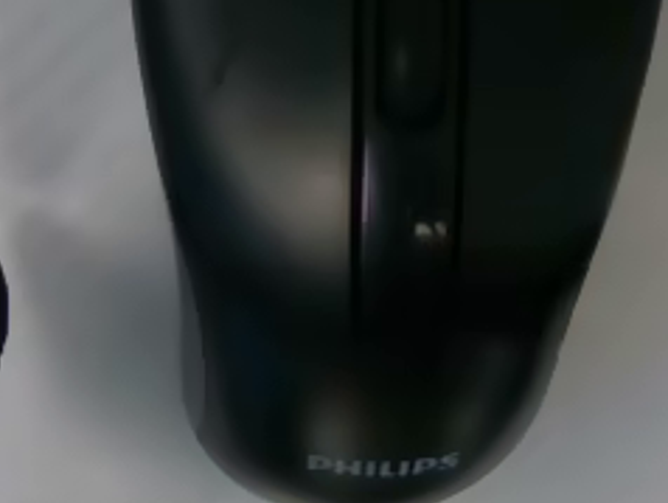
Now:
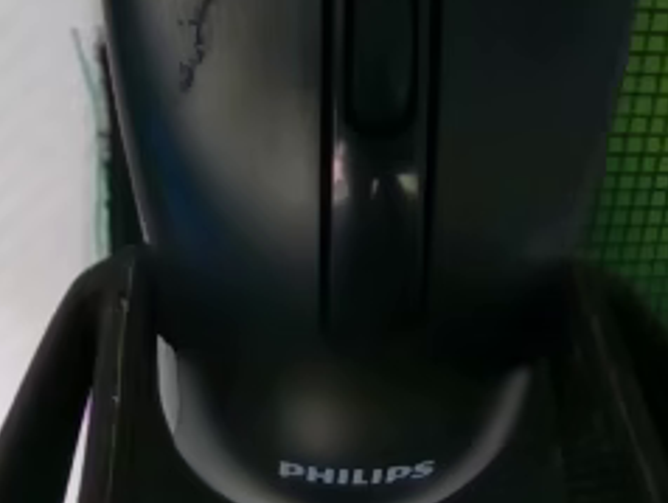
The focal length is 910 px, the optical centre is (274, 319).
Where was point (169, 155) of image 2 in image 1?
on the gripper
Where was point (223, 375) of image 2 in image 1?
on the gripper
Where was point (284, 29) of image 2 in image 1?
moved
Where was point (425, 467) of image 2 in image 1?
on the gripper
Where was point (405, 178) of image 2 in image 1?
moved
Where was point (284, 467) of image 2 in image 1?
on the gripper
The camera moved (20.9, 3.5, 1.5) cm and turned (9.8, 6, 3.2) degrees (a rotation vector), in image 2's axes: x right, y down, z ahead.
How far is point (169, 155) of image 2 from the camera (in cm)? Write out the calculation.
In image 1: it moves with the camera, so can't triangulate
Depth by eye ~ 10.4 cm
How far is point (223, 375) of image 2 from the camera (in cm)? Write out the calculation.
In image 1: it moves with the camera, so can't triangulate
Depth by eye ~ 11.4 cm
